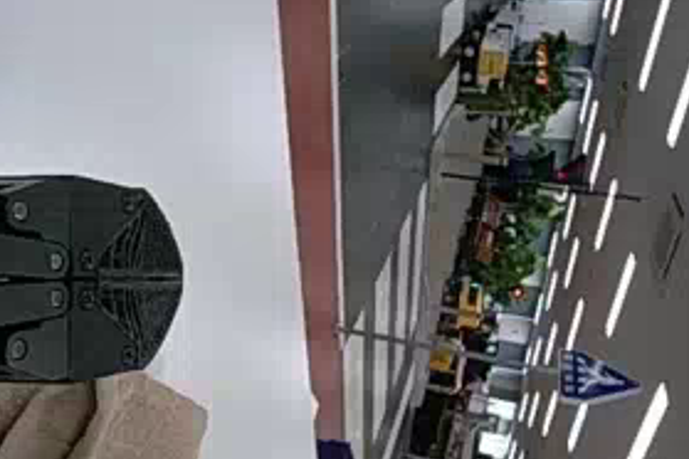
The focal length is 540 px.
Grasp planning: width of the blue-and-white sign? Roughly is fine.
0.5 metres

